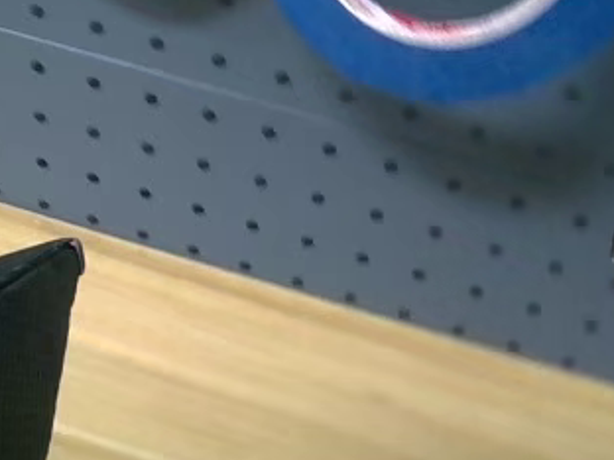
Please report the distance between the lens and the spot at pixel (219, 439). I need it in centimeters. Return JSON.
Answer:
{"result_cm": 28.6}
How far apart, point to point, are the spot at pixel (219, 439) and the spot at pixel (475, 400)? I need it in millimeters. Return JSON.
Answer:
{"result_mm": 107}
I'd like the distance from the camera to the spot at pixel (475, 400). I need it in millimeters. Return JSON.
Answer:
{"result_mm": 321}
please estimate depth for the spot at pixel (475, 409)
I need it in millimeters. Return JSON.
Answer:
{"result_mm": 317}
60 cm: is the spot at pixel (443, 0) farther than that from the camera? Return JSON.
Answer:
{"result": false}
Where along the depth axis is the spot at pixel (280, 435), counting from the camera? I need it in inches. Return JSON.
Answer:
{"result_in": 11.5}
